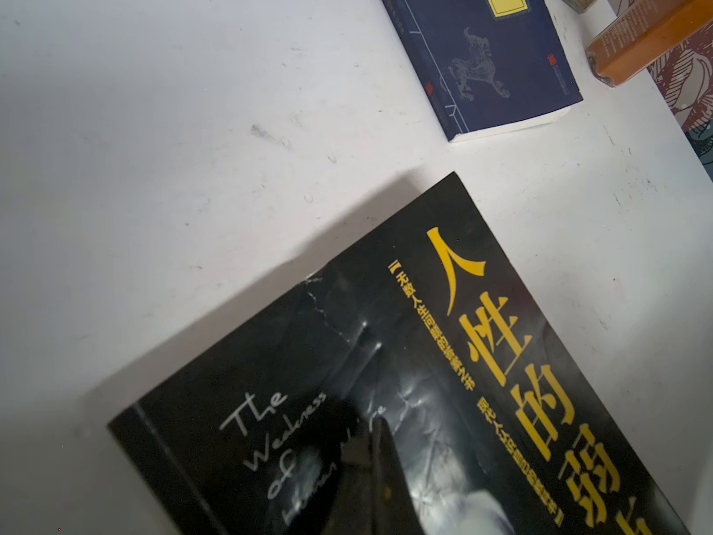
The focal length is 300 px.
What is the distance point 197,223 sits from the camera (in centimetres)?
10.6

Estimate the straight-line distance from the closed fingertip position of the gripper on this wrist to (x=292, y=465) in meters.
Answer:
0.024

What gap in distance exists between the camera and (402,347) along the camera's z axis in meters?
0.112

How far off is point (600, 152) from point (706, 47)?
0.363m

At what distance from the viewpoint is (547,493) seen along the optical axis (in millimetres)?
117

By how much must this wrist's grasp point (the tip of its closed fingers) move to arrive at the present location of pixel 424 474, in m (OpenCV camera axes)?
(0.020, 0.018, 0.008)

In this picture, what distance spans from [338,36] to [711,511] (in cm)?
35.8

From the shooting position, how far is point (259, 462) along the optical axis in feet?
0.294

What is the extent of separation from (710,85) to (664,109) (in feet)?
0.358

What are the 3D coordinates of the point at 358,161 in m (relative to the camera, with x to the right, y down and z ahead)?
(0.002, -0.048, 0.143)

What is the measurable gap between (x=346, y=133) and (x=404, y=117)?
42 mm

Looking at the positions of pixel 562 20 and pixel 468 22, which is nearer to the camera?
pixel 468 22

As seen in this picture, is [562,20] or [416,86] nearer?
[416,86]

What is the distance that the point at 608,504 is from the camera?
0.417 ft

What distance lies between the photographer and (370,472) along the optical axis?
7.4 centimetres

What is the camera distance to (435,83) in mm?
174

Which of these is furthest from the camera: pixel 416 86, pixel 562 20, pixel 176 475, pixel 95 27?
pixel 562 20

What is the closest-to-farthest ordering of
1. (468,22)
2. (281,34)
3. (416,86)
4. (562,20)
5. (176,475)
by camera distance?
(176,475) → (281,34) → (416,86) → (468,22) → (562,20)

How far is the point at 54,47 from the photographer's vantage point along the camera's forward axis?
0.102 meters

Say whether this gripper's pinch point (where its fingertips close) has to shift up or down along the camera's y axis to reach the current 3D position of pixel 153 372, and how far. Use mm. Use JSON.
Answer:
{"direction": "up", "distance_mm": 20}

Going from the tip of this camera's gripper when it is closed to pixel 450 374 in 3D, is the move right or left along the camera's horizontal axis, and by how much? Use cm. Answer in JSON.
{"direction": "right", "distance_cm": 3.3}

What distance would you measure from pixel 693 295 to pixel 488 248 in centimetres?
27.5

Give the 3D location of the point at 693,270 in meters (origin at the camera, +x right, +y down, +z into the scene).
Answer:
(0.325, 0.003, 0.275)

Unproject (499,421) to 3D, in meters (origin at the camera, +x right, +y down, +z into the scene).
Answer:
(0.057, 0.058, 0.118)

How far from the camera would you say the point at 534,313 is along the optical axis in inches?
5.48

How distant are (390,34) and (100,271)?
0.186 metres

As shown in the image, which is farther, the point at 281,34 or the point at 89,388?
the point at 281,34
